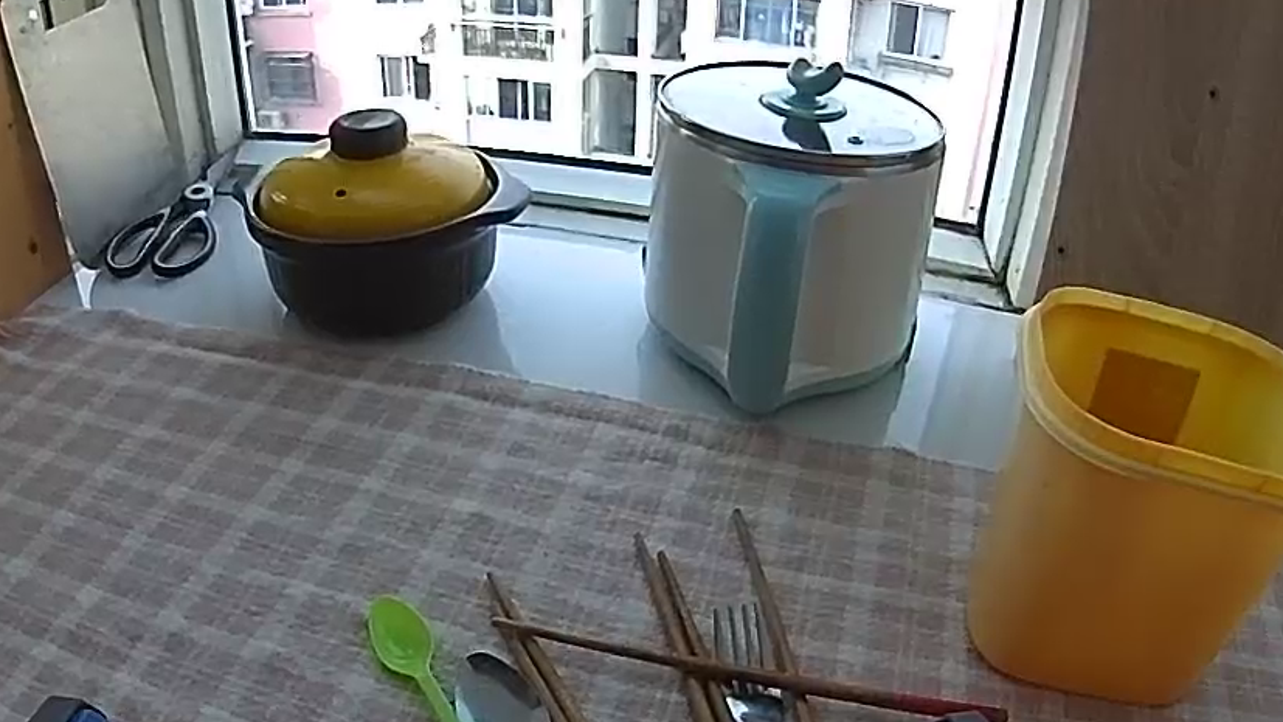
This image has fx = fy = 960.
which of the yellow lid at pixel (374,179) and the green spoon does the camera see from farther away
The yellow lid.
Identify the one closer to the camera: the fork or the yellow bin.
The yellow bin.
How long is the yellow lid at pixel (374,179) in reality?
0.14 meters.
